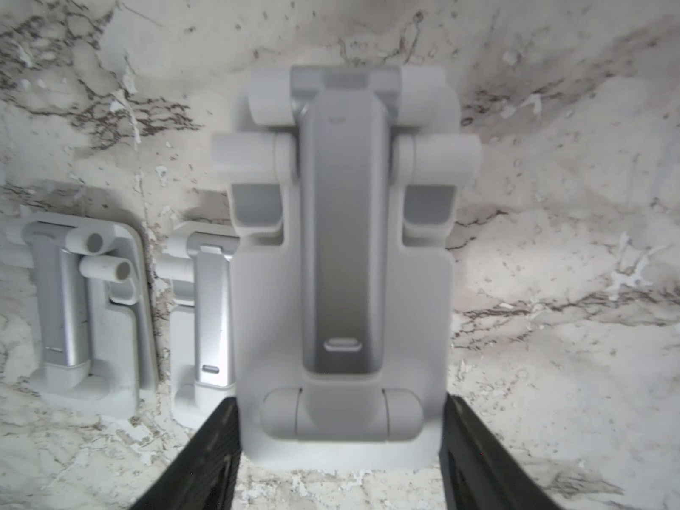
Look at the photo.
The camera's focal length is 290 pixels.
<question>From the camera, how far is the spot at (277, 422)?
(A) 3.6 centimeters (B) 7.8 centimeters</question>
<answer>(B)</answer>
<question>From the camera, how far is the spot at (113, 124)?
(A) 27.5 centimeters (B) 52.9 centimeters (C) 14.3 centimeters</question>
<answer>(C)</answer>
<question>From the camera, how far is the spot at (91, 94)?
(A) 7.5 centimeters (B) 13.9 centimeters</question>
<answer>(B)</answer>
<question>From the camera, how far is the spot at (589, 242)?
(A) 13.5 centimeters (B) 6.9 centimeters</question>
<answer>(A)</answer>
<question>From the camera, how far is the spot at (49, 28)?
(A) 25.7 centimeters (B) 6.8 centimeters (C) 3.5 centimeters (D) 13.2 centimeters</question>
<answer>(D)</answer>
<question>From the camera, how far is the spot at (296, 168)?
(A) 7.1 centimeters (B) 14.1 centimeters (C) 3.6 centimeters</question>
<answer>(A)</answer>
